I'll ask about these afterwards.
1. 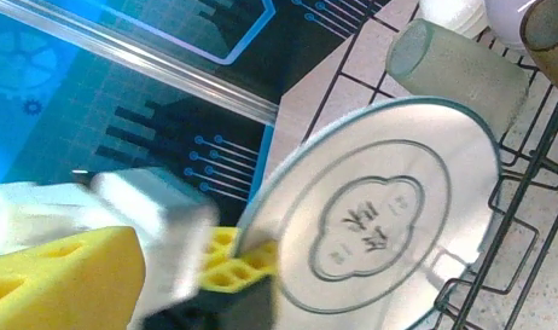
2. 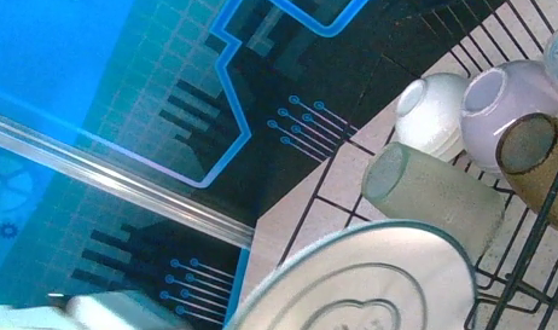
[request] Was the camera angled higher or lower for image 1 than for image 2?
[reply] Lower
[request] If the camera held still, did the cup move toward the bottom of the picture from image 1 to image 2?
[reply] Yes
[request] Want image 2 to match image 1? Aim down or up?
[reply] Down
